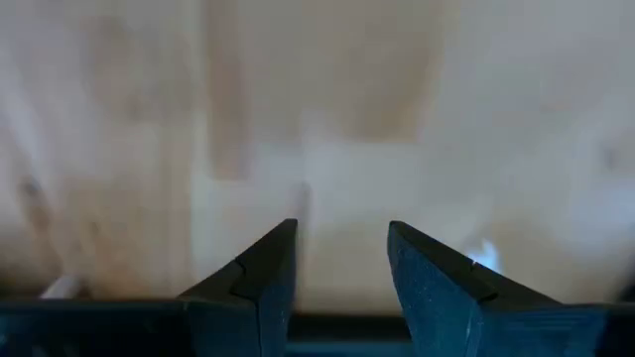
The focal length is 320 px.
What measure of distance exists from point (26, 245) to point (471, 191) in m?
0.216

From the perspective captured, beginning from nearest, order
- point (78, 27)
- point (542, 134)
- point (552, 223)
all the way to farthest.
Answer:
point (78, 27) → point (542, 134) → point (552, 223)

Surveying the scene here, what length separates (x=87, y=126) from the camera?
12.8 centimetres

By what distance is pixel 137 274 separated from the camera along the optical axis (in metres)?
0.165

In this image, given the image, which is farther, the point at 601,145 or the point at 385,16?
the point at 601,145

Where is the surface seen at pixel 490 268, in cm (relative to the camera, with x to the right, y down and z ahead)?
(9.7, 4.9, 18.1)

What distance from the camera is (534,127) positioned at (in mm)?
142

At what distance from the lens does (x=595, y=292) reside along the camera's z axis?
19.8cm

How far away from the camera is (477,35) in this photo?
0.401 ft

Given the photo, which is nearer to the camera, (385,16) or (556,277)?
(385,16)

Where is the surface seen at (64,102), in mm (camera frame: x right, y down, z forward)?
(-99, -31, 123)

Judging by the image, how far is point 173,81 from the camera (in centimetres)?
12.3

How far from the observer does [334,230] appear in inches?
6.33

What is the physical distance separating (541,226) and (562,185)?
0.025m

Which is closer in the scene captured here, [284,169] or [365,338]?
[284,169]

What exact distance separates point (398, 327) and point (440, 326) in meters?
0.130

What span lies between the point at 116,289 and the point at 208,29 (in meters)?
0.141

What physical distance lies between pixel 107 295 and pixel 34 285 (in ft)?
0.116

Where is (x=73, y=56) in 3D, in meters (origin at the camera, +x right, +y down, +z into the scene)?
(-0.090, -0.046, 0.116)

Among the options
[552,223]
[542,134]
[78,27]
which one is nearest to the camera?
[78,27]

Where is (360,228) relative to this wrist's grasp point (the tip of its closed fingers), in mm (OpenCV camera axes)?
(10, 5, 52)

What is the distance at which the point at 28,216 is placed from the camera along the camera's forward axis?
5.73 inches

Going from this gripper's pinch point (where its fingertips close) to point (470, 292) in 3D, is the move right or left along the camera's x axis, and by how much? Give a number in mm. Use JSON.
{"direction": "right", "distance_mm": 19}

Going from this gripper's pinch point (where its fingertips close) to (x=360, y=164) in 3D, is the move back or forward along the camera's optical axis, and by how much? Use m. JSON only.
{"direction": "forward", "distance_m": 0.035}

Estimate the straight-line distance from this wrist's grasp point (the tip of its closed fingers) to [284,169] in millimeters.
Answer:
49

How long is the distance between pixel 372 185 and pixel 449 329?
0.285 feet

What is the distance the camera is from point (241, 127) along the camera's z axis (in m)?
0.133
